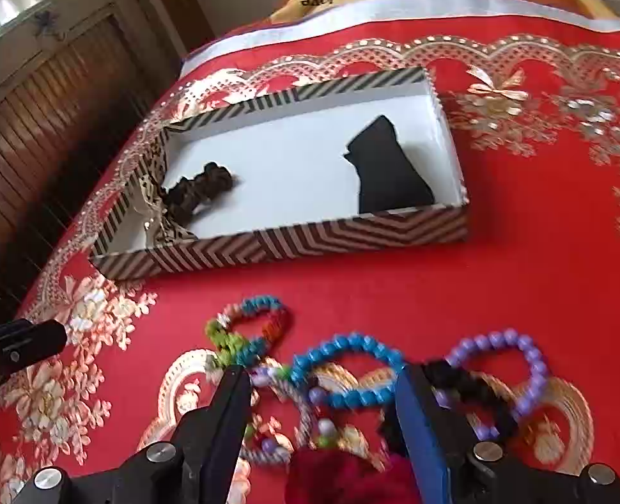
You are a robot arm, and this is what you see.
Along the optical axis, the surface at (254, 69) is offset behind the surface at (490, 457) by 45.3 centimeters.
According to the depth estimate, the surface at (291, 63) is 49.8 centimeters from the camera.
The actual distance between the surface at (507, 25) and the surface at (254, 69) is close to 35.2 centimeters.
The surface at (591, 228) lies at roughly 23.7 centimeters from the camera.
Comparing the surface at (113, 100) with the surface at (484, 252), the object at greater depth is the surface at (113, 100).
